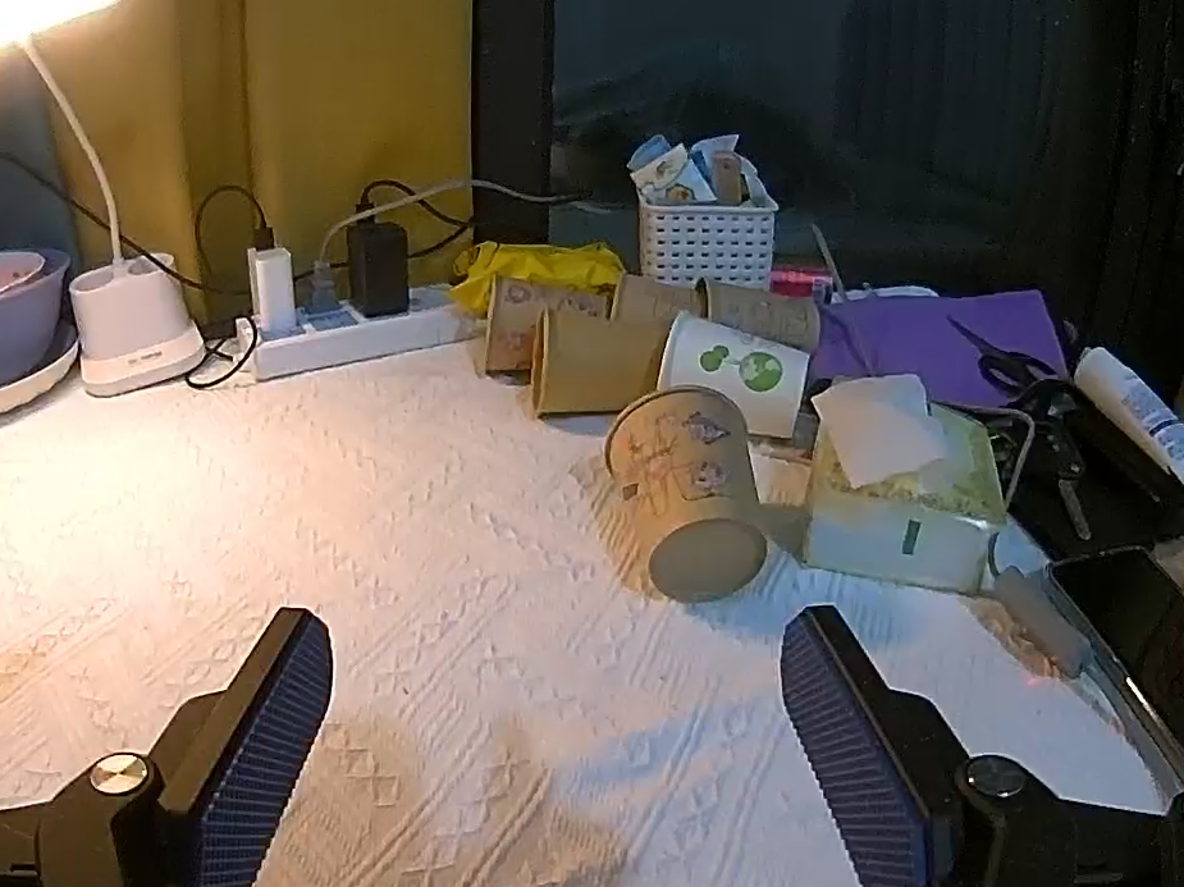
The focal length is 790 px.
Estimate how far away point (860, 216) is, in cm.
81.2
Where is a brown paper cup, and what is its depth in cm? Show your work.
Location: (677, 456)
Edges: (665, 390), (703, 599)
Apparent size = √((703 - 665)² + (599 - 390)²) = 212 px
Real size ≈ 10.0 cm
Distance from the camera = focal length · real size / apparent size = 790 · 10.0 / 212 = 37.3 cm
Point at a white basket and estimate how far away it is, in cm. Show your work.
Location: (684, 242)
Edges: (640, 243), (773, 243)
Apparent size = 773 - 640 = 133 px
Real size ≈ 10.0 cm
Distance from the camera = focal length · real size / apparent size = 790 · 10.0 / 133 = 59.4 cm
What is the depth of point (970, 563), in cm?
32.8
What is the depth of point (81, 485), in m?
0.41
